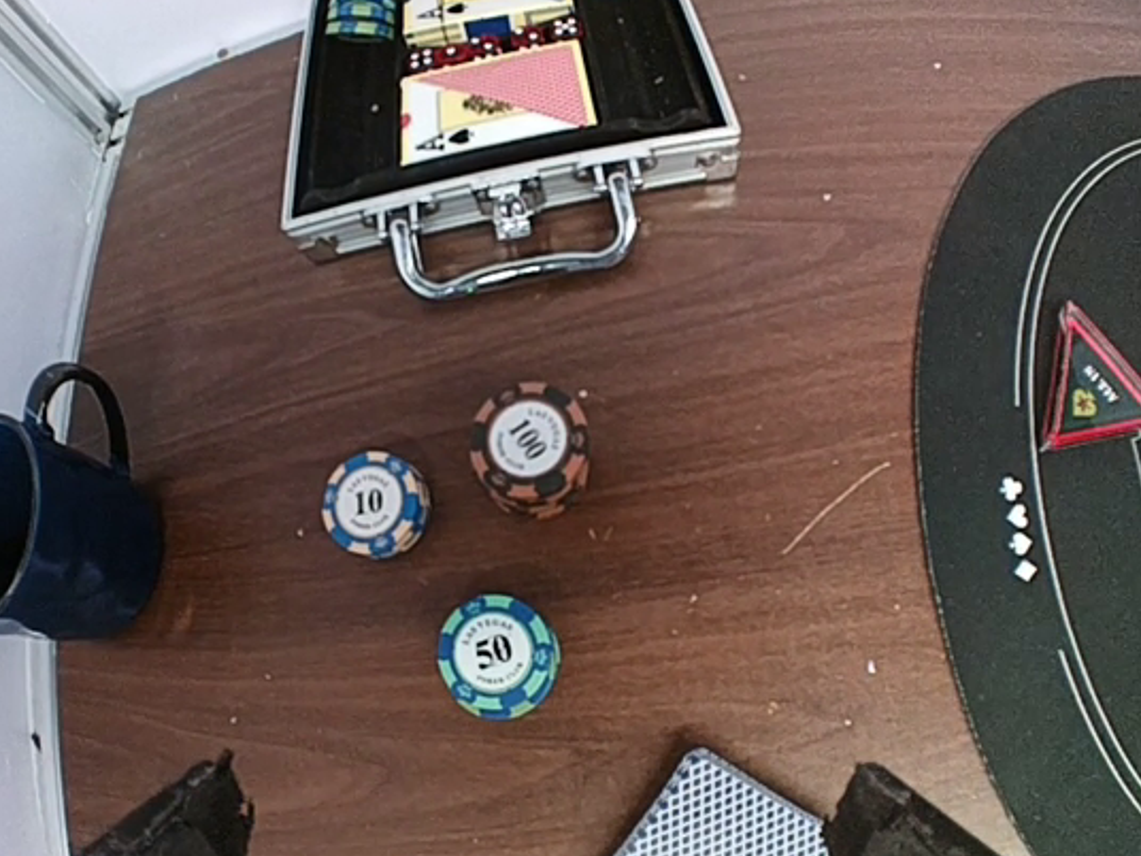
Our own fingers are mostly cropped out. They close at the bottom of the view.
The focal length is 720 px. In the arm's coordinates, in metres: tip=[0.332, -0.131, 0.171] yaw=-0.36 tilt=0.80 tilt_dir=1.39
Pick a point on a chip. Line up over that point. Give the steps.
Chip: pixel (499, 652)
Spot straight below the gripper: (616, 747)
Error right in the image: about -0.038 m
Error up in the image: about 0.034 m
Image right, in the arm's axes = (cos(yaw), sin(yaw)) = (cos(-0.36), sin(-0.36)) = (0.936, -0.352)
Image up, in the arm's axes = (-sin(yaw), cos(yaw)) = (0.352, 0.936)
Move = error right * image right + error up * image up = -0.038 * (0.936, -0.352) + 0.034 * (0.352, 0.936) = (-0.024, 0.045) m
Target = tip + move = (0.332, -0.131) + (-0.024, 0.045) = (0.308, -0.086) m
Length of the move = sqrt((-0.024)^2 + 0.045^2) = 0.051 m
Lined up already (within 0.02 m)? 0.051 >= 0.02, so no
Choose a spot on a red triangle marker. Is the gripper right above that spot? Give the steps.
Red triangle marker: pixel (1103, 401)
Spot straight below the gripper: (616, 747)
Error right in the image: about 0.213 m
Error up in the image: about 0.116 m
Image right, in the arm's axes = (cos(yaw), sin(yaw)) = (cos(-0.36), sin(-0.36)) = (0.936, -0.352)
Image up, in the arm's axes = (-sin(yaw), cos(yaw)) = (0.352, 0.936)
Move = error right * image right + error up * image up = 0.213 * (0.936, -0.352) + 0.116 * (0.352, 0.936) = (0.240, 0.034) m
Target = tip + move = (0.332, -0.131) + (0.240, 0.034) = (0.572, -0.097) m
Length of the move = sqrt(0.240^2 + 0.034^2) = 0.242 m
Lined up (within 0.02 m)? 0.242 >= 0.02, so no
